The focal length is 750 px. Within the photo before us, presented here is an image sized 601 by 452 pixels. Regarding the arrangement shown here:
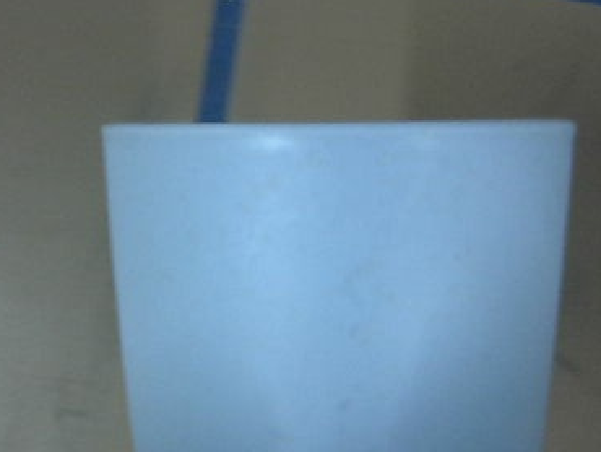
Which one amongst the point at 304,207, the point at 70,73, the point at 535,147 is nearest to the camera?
the point at 304,207

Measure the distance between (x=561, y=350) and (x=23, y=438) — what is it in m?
0.185

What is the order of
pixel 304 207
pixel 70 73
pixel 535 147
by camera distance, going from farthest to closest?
1. pixel 70 73
2. pixel 535 147
3. pixel 304 207

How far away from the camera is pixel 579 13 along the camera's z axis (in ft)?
0.835

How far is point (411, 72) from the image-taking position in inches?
10.01

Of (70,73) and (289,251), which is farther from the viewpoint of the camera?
(70,73)

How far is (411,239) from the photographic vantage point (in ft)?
0.364

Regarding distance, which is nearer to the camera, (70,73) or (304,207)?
(304,207)

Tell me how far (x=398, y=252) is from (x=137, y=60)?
0.169 meters

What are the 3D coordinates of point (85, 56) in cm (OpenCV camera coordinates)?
(-7.3, -5.7, 25.2)

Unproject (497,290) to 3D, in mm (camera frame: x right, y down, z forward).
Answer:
(31, 10, 119)

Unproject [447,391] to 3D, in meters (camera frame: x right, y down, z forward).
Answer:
(0.023, 0.026, 0.118)

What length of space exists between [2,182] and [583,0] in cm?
20.5

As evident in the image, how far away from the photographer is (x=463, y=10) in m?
0.254

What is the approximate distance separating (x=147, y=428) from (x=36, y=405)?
14.2 centimetres

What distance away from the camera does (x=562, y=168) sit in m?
0.217

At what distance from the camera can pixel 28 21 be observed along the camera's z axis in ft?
0.825

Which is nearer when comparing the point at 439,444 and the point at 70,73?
the point at 439,444

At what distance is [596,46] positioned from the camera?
0.255 metres

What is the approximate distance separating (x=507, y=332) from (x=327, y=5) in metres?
0.161

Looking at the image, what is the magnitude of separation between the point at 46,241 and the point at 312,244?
16.9cm

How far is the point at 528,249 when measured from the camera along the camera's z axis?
0.207 metres

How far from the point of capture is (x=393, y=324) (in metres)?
0.113
